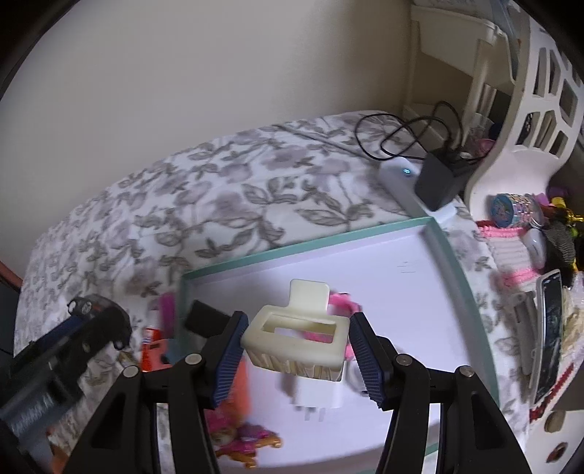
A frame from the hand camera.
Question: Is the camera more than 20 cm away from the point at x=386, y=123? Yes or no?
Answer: Yes.

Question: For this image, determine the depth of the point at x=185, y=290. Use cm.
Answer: The point at x=185, y=290 sits about 22.2 cm away.

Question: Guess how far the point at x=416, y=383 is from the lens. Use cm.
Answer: The depth is 5.9 cm.

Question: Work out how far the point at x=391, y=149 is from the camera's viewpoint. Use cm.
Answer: Looks like 32.6 cm.

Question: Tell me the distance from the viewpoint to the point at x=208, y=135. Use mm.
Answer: Close to 398 mm.

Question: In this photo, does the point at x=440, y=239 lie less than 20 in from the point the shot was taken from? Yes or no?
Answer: Yes.

